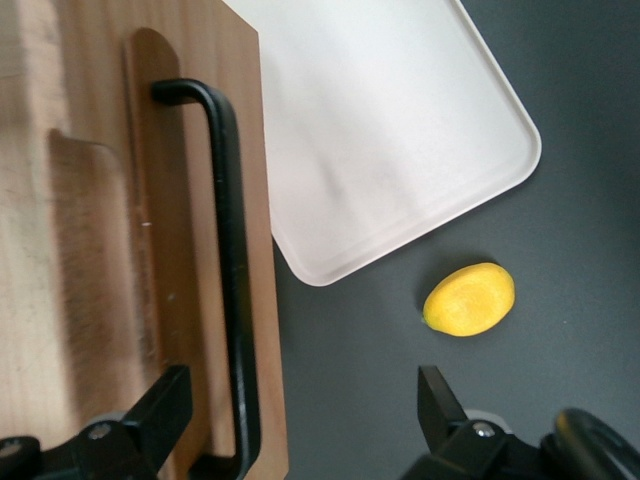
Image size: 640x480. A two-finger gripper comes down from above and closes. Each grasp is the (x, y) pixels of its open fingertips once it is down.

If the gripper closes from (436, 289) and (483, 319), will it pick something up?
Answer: No

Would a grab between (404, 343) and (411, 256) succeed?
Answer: No

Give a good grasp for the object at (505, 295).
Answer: [[438, 265], [493, 330]]

